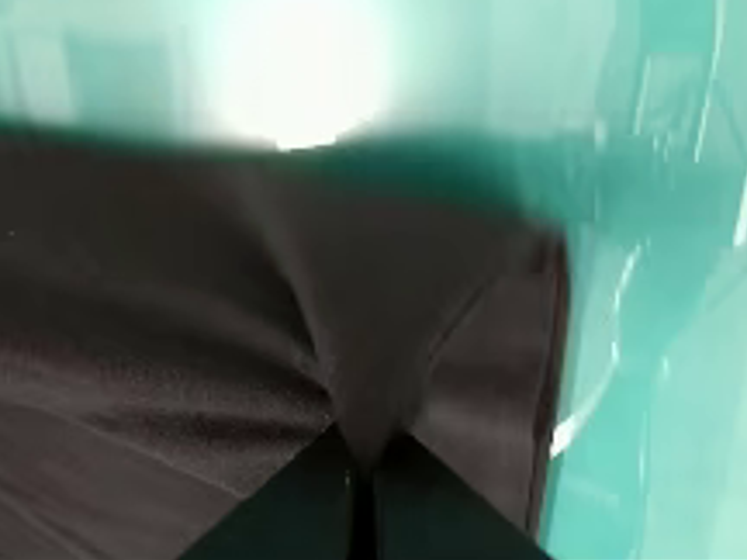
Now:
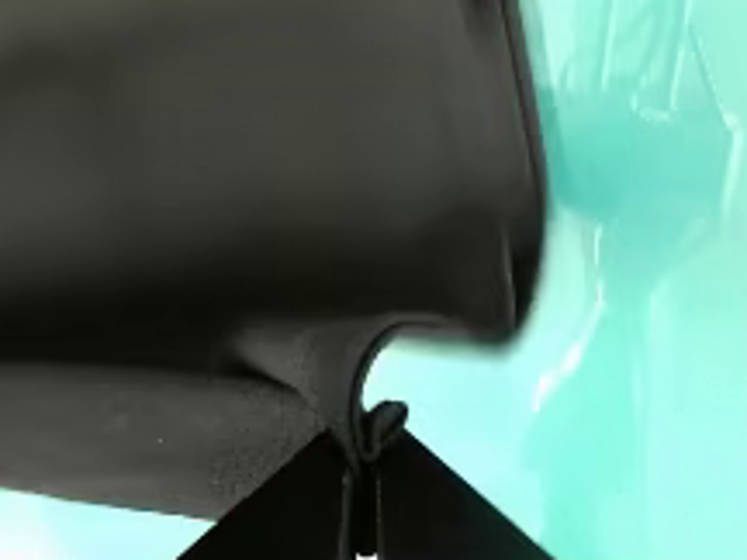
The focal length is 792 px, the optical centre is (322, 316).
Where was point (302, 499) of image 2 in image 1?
on the gripper
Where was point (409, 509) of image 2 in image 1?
on the gripper
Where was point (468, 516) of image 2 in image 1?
on the gripper
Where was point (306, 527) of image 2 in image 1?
on the gripper
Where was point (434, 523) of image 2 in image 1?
on the gripper
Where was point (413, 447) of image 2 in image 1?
on the gripper
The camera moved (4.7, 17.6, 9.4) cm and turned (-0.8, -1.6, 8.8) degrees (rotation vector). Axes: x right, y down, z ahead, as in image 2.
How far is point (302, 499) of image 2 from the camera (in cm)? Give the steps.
Same point in image 1: it moves with the camera, so can't triangulate
Depth by eye ≈ 12.3 cm
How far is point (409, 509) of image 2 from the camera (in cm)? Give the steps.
Same point in image 1: it moves with the camera, so can't triangulate
Depth by eye ≈ 12.1 cm
